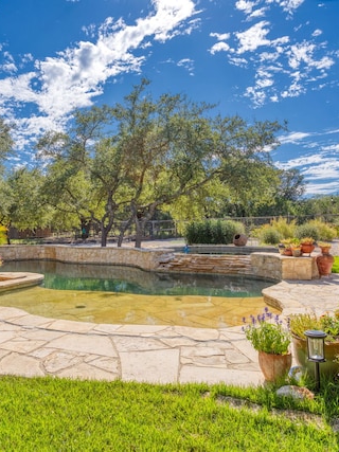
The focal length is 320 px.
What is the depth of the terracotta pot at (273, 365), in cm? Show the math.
Edges: (258, 362), (291, 362)
Real span ≈ 25.1 cm
Span in pixels = 291 - 258 = 33 px
Distance = focal length · real span / span in pixels = 320 · 25.1 / 33 = 243.4 cm
